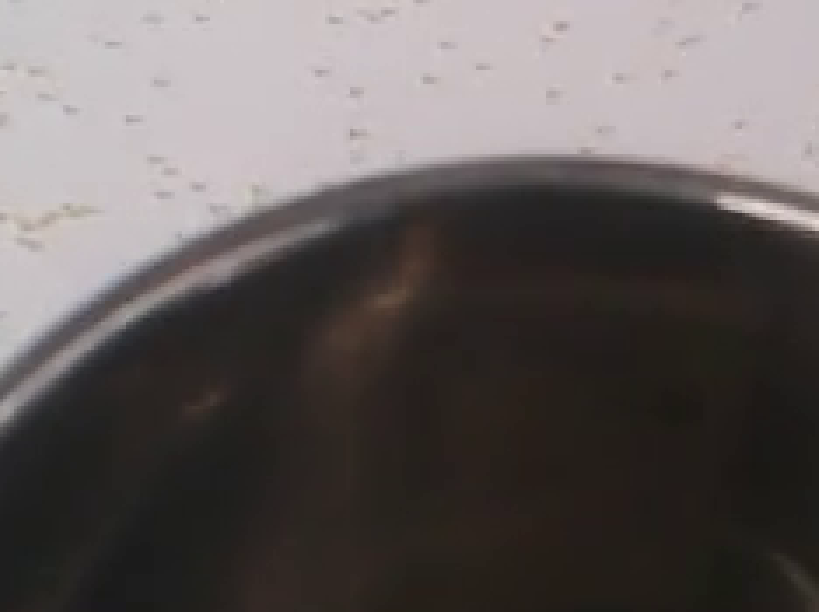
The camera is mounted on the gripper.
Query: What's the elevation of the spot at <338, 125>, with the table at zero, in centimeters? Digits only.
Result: 0.0
